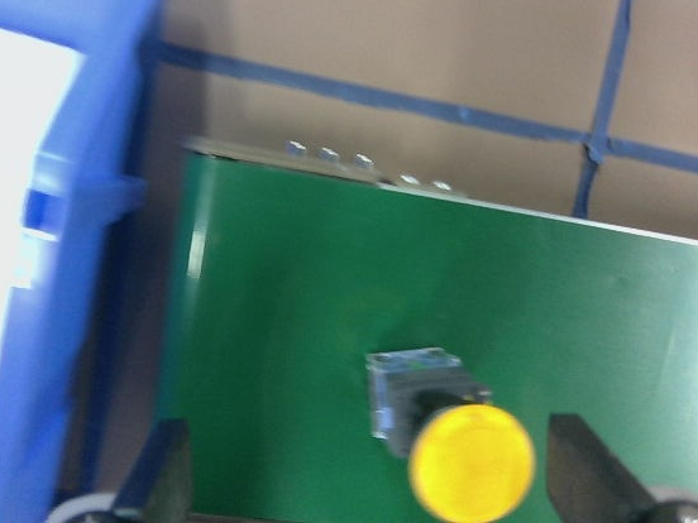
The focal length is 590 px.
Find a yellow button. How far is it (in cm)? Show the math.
Pixel: (473, 450)
Opposite edges: (410, 463), (534, 463)
Apparent size = 534 - 410 = 124 px
True size: about 3.6 cm
Distance from the camera = focal length * true size / apparent size = 590 * 3.6 / 124 = 17.1 cm
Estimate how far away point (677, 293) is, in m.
0.268
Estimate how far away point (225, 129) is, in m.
0.303
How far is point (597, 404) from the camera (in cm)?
26.8
